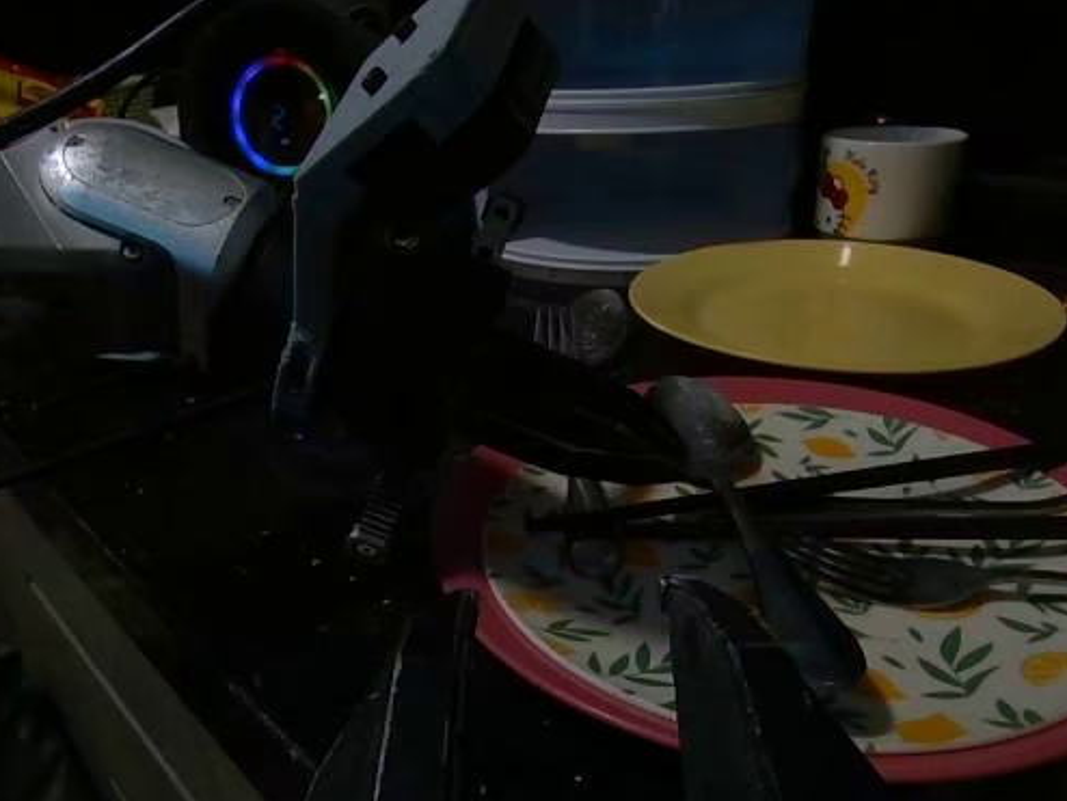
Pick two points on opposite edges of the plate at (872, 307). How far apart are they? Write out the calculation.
Real span ≈ 20.7 cm
Endpoints: (631, 293), (1064, 319)
Span in the image = √((1064 - 631)² + (319 - 293)²) = 434 px
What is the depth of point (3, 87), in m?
0.839
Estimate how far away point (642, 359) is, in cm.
43.4
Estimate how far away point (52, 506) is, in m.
0.341
